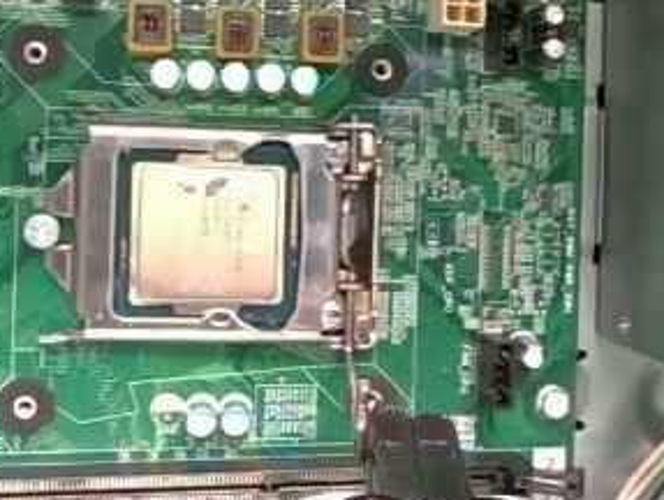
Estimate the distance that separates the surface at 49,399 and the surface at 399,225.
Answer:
About 8.5 cm
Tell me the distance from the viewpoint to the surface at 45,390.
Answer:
About 20.2 cm
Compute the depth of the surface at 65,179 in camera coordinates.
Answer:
About 19.8 cm
